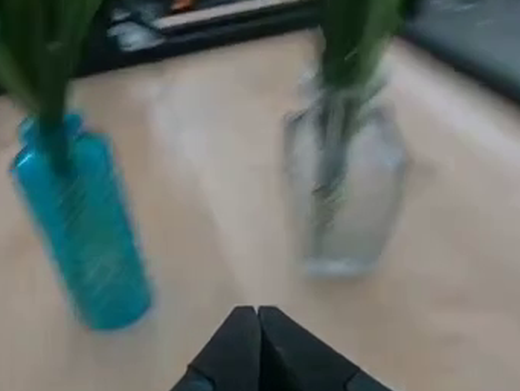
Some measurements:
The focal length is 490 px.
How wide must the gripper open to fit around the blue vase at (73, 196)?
approximately 49 millimetres
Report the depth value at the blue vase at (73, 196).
approximately 256 millimetres
